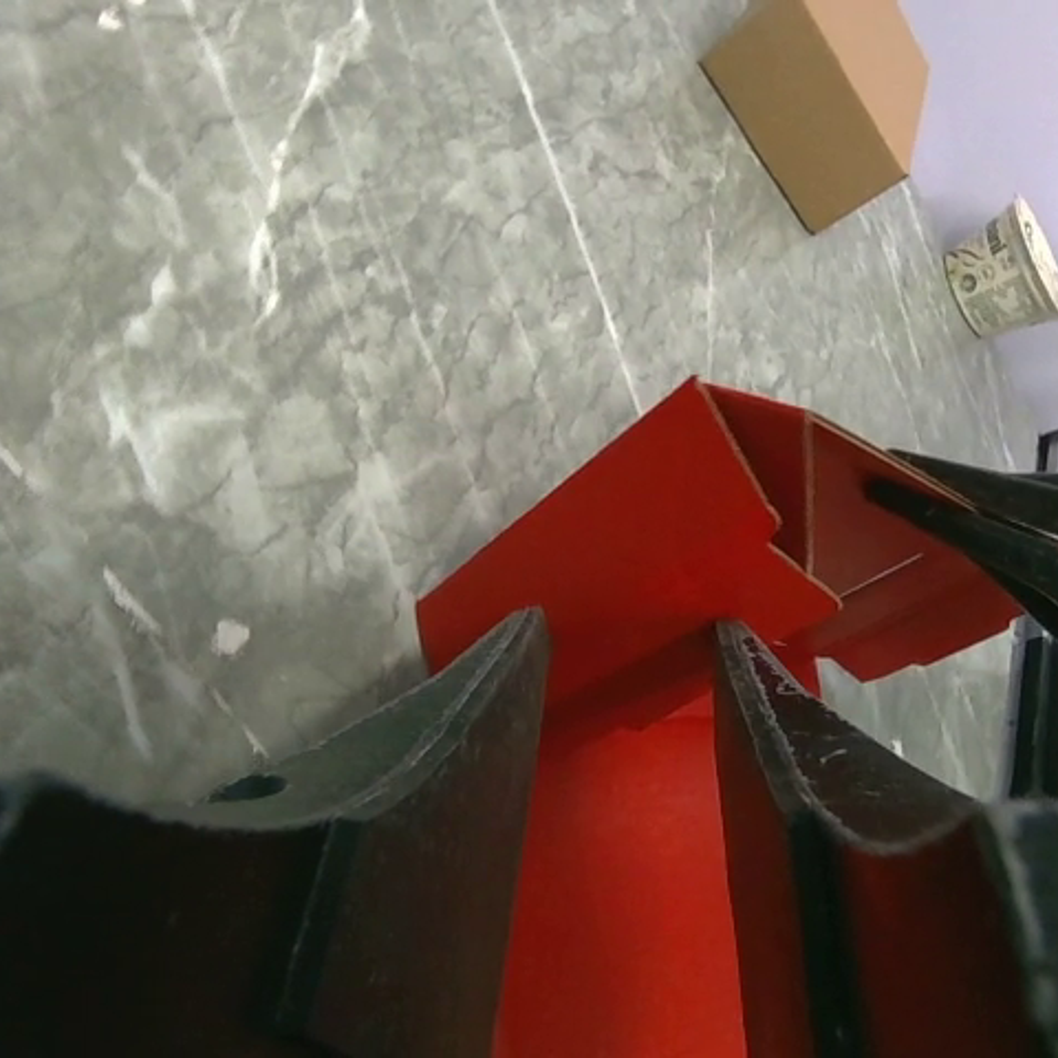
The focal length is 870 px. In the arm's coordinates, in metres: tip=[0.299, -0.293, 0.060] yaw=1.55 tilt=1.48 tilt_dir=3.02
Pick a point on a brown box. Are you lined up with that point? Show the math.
Brown box: pixel (823, 78)
Spot straight below the gripper: (626, 637)
Error right in the picture ≈ 0.099 m
Error up in the picture ≈ 0.292 m
Picture right, in the arm's axes = (cos(yaw), sin(yaw)) = (cos(1.55), sin(1.55)) = (0.021, 1.000)
Picture up, in the arm's axes = (-sin(yaw), cos(yaw)) = (-1.000, 0.021)
Move = error right * picture right + error up * picture up = 0.099 * (0.021, 1.000) + 0.292 * (-1.000, 0.021) = (-0.290, 0.105) m
Goal = tip + move = (0.299, -0.293) + (-0.290, 0.105) = (0.009, -0.188) m
Length of the move = sqrt((-0.290)^2 + 0.105^2) = 0.308 m
Lined up (within 0.02 m)? 0.308 >= 0.02, so no
